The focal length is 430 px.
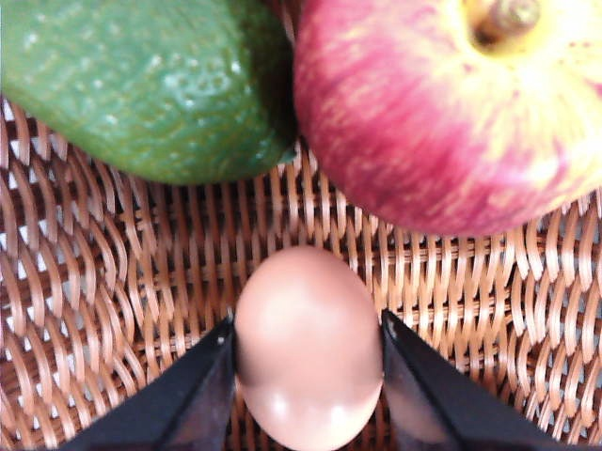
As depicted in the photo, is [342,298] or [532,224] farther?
[532,224]

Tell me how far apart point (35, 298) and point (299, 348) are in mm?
76

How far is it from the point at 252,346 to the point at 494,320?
0.285 feet

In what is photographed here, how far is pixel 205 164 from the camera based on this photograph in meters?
0.097

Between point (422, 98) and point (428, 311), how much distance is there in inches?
3.95

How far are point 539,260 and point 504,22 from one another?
0.092 m

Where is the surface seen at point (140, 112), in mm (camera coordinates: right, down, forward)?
(-35, -23, 86)

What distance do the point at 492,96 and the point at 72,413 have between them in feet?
0.459

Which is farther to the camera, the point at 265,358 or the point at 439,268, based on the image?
the point at 439,268

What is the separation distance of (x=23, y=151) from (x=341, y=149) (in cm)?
9.2

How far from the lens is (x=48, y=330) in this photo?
0.401 feet

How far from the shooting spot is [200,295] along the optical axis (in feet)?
0.474

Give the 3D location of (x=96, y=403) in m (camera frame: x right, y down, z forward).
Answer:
(-0.068, 0.056, 0.135)

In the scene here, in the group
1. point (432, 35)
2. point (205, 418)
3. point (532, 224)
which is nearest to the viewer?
point (432, 35)

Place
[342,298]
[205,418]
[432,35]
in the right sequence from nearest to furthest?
1. [432,35]
2. [205,418]
3. [342,298]

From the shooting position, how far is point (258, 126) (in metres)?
0.096

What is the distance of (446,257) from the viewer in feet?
0.464

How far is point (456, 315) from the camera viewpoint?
0.147 meters

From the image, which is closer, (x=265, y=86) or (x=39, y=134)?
(x=265, y=86)

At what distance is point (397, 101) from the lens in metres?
0.065

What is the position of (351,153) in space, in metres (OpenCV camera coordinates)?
(0.007, -0.012, 0.074)

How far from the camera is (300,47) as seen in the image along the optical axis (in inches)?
2.98

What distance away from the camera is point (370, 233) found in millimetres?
140
